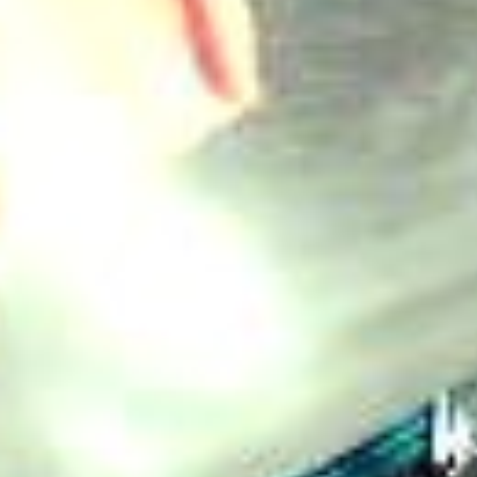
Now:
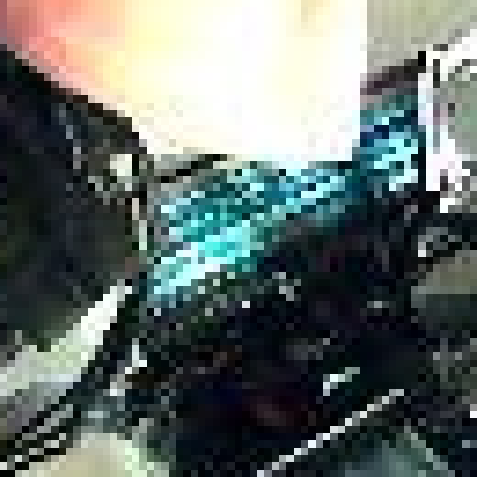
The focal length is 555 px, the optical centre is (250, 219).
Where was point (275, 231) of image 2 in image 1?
out of view
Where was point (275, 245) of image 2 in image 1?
out of view
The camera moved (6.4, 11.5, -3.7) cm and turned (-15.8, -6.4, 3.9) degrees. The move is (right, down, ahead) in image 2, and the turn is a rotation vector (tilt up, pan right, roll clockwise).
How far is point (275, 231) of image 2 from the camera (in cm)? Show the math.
In image 1: out of view, so can't triangulate
Depth by eye ≈ 50.6 cm
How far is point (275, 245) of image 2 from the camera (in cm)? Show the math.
In image 1: out of view, so can't triangulate
Depth by eye ≈ 51.3 cm
